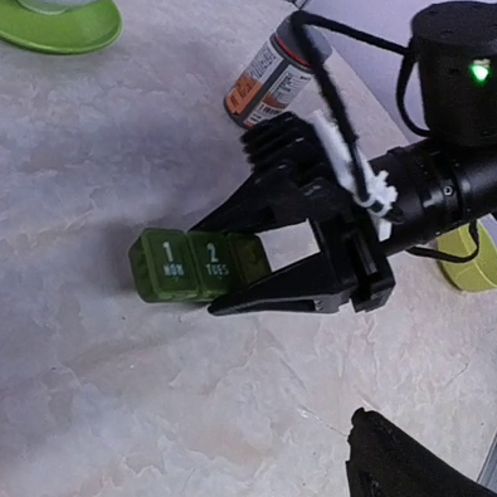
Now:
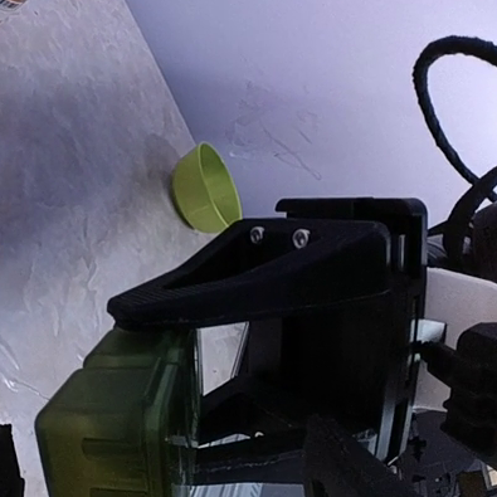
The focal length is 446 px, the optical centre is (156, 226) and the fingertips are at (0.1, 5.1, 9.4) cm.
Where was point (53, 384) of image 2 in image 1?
[337, 416]
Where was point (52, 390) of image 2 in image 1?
[336, 422]
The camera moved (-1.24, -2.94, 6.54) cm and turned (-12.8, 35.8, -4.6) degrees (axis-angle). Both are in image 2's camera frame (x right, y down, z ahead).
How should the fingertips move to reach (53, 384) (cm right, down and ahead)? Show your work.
In image 1: (337, 416)
Lens distortion: too large to triangulate
Depth ≈ 26.0 cm
Right of the camera ≈ -6.4 cm
Down from the camera ≈ 9.8 cm
From the fingertips = (right, down, depth) − fingertips = (-6.4, 9.8, 26.0) − (0.1, 5.1, 9.4) = (-6.5, 4.7, 16.6) cm
Would the fingertips close on that exact spot? no
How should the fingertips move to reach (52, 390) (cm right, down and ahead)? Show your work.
In image 1: (336, 422)
Lens distortion: too large to triangulate
Depth ≈ 25.7 cm
Right of the camera ≈ -6.4 cm
Down from the camera ≈ 10.1 cm
From the fingertips = (right, down, depth) − fingertips = (-6.4, 10.1, 25.7) − (0.1, 5.1, 9.4) = (-6.5, 5.0, 16.3) cm
Would the fingertips close on that exact spot? no
